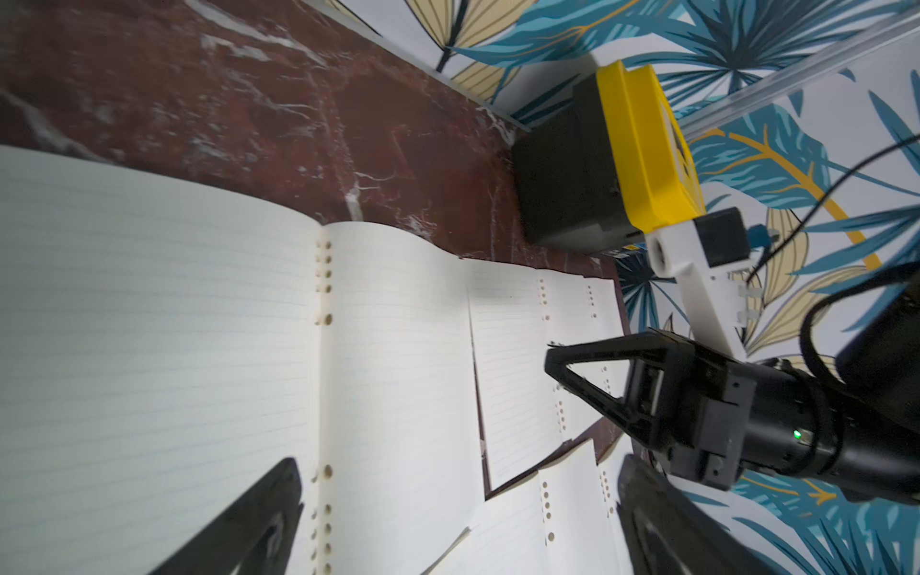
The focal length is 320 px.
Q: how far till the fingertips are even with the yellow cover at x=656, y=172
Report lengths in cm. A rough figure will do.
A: 28
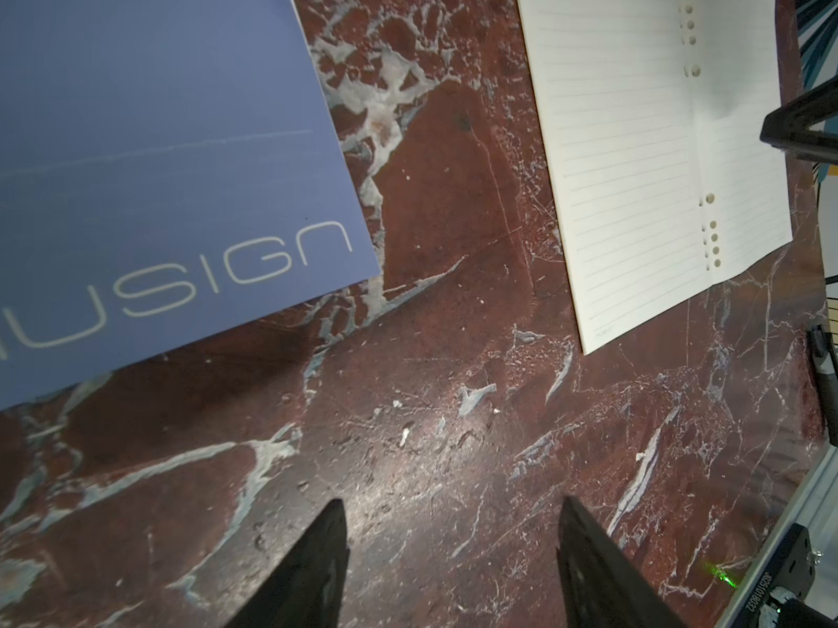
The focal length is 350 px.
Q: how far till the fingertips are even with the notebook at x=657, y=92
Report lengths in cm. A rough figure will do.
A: 21
